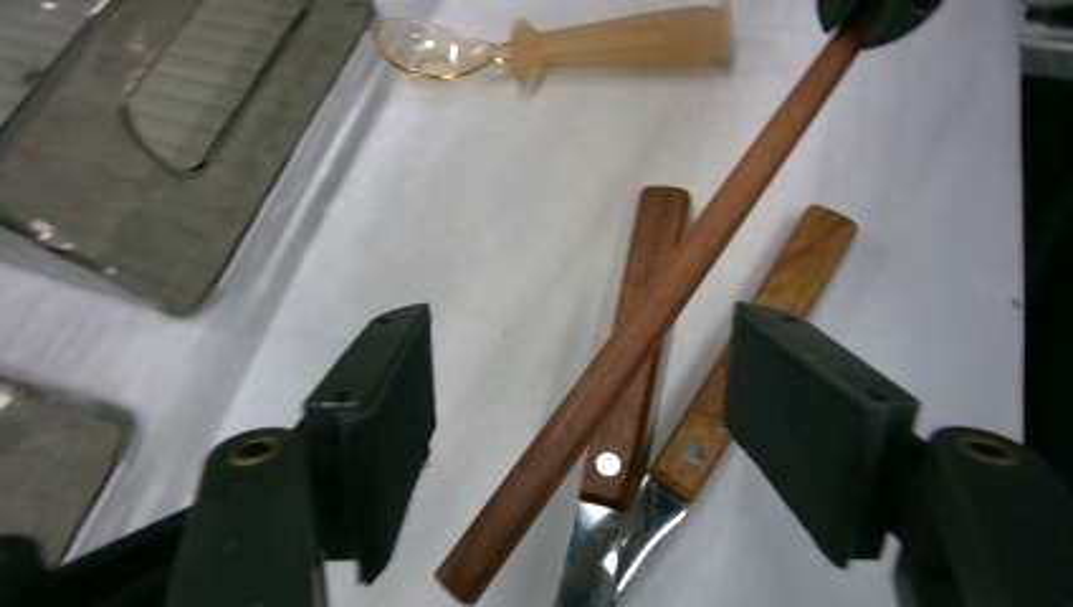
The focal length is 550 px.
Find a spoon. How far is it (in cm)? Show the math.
Location: (679, 36)
Opposite edges: (381, 55), (730, 39)
Size in the image = √((730 - 381)² + (55 - 39)²) = 349 px
True size ≈ 13.4 cm
Depth = focal length · true size / size in the image = 550 · 13.4 / 349 = 21.1 cm
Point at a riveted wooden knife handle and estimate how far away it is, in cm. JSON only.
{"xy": [821, 236], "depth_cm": 16.1}
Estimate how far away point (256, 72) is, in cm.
18.1
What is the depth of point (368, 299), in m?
0.178
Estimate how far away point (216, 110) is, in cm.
16.5
